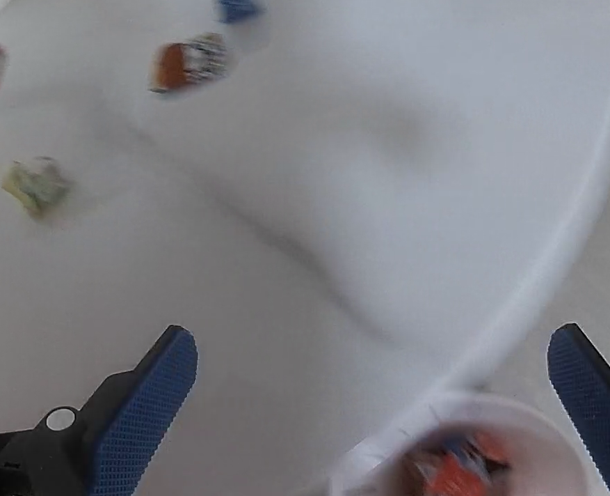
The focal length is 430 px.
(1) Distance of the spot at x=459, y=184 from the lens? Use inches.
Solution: About 8.3 in.
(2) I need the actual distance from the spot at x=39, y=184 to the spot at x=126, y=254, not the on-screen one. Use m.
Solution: About 0.111 m.
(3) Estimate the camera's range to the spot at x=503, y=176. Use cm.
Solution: About 20.3 cm.
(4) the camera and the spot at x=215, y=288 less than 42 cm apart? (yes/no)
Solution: Yes.
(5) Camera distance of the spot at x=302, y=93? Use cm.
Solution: About 27.1 cm.
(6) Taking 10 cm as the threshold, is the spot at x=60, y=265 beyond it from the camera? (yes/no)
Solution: Yes.
